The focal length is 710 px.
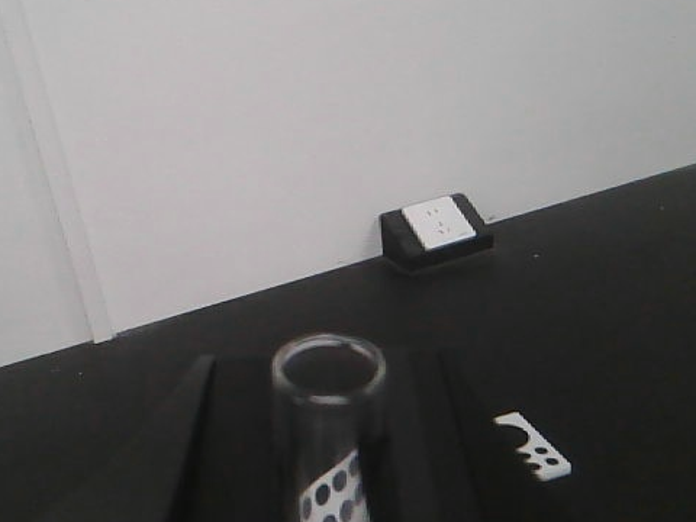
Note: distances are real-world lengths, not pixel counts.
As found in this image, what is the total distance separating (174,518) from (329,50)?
0.991 meters

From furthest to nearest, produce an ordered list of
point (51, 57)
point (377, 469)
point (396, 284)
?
point (396, 284)
point (51, 57)
point (377, 469)

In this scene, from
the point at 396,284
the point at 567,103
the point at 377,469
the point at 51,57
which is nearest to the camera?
the point at 377,469

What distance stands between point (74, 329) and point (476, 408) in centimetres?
97.6

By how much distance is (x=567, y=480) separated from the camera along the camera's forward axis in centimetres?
64.2

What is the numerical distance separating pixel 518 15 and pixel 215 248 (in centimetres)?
59.4

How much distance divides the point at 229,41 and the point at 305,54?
111 mm

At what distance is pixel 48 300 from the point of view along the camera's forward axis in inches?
37.99

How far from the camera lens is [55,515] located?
80mm

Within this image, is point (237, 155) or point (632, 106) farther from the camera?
point (632, 106)

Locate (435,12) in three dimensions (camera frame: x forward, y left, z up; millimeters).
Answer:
(1060, -131, 372)

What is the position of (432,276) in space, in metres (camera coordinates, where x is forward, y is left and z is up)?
(1.055, -0.124, -0.022)

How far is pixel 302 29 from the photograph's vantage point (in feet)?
3.239

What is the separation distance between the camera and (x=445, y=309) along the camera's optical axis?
95.3 centimetres

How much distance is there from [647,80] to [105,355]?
3.291ft

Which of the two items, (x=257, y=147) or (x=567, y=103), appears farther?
(x=567, y=103)

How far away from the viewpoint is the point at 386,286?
41.09 inches

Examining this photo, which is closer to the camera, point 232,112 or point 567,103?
point 232,112

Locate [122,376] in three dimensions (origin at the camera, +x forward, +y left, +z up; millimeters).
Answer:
(899, 282, -144)

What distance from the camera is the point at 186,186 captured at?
3.256ft

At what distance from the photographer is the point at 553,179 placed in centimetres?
125.1

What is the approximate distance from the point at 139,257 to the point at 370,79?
0.423 m

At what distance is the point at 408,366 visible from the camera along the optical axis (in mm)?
113
